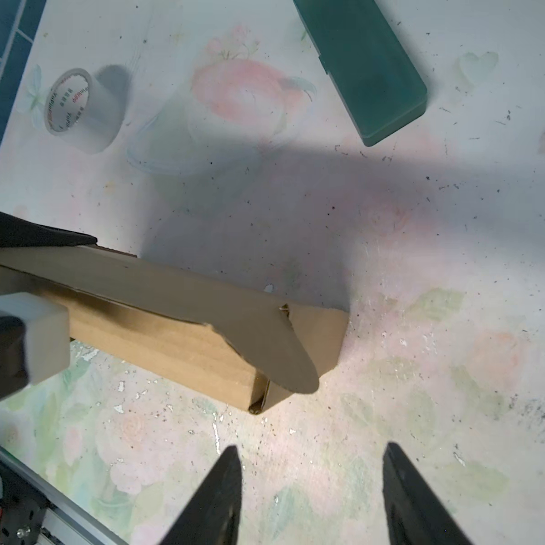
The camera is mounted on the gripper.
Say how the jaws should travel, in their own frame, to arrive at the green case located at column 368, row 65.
right 2.6 in, up 5.3 in and forward 12.0 in
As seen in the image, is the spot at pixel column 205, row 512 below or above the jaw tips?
below
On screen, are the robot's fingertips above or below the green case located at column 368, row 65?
below
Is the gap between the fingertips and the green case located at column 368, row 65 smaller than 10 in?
no
